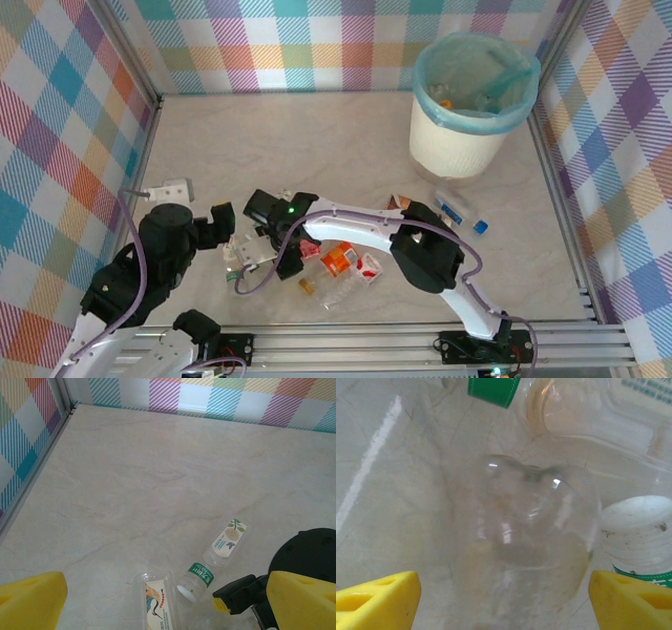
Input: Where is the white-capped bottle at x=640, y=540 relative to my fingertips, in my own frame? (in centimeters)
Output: 6.6 centimeters right, 1.3 centimeters up, 1.4 centimeters forward
